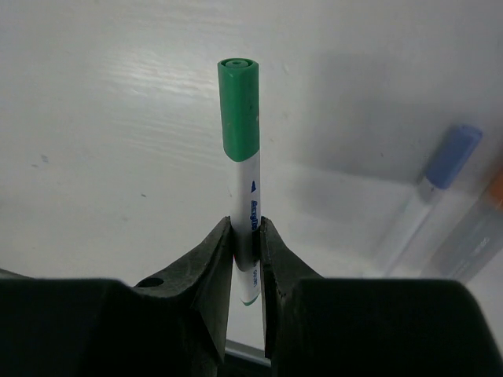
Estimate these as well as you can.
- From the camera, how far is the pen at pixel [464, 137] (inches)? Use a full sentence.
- From the viewpoint of this photo, the pen at pixel [464, 137] is 5.7 inches away.
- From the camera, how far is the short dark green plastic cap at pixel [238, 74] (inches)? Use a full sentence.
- From the viewpoint of this photo, the short dark green plastic cap at pixel [238, 74] is 3.2 inches away.
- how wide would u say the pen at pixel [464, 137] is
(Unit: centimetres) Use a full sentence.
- The pen at pixel [464, 137] is roughly 1.4 centimetres across.
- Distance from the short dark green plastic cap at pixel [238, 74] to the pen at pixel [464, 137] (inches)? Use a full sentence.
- The actual distance between the pen at pixel [464, 137] and the short dark green plastic cap at pixel [238, 74] is close to 4.8 inches.
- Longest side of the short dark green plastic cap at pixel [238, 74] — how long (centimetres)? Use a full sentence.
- Lengthwise, the short dark green plastic cap at pixel [238, 74] comes in at around 3.1 centimetres.
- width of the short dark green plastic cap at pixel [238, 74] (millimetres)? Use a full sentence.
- To fit around the short dark green plastic cap at pixel [238, 74], the fingers should spread 11 millimetres.
